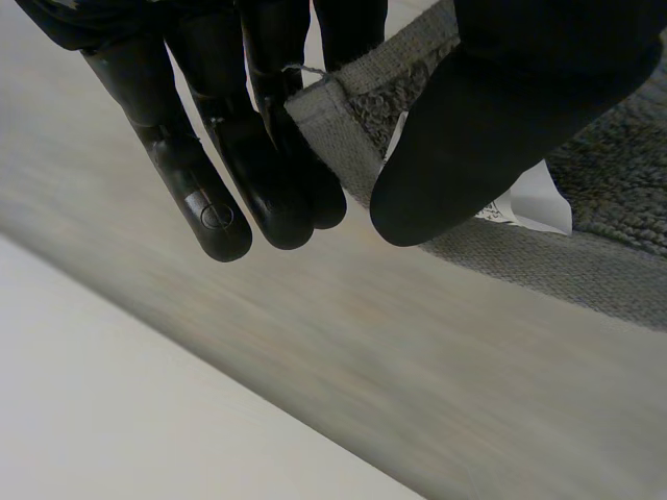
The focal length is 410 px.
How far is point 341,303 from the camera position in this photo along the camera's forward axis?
0.543 metres

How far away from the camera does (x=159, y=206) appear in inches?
23.96

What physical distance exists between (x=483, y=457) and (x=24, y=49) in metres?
0.931

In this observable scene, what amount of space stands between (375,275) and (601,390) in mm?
295

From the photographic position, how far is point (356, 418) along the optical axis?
1.763 ft

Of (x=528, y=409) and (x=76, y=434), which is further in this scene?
(x=76, y=434)

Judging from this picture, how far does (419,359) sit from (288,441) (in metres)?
0.201

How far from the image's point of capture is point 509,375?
19.49 inches

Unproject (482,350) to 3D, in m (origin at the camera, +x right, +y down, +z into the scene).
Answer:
(0.182, 0.120, 0.502)

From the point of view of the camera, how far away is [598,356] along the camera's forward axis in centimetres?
47.3

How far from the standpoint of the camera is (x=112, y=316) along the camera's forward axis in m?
0.602

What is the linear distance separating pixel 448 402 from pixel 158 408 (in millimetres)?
395

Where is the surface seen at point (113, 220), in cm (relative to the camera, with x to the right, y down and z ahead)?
(-34.2, -5.1, 62.8)

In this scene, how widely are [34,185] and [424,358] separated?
2.197 ft

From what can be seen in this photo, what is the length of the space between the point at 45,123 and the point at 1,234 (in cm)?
19.9

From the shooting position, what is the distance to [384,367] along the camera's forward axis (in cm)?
53.0

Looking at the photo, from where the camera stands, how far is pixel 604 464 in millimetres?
470

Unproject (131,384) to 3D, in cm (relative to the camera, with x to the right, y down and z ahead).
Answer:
(-28.9, 18.8, 58.0)

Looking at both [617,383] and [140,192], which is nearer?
[617,383]

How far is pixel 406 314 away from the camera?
523mm

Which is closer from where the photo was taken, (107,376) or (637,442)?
(637,442)
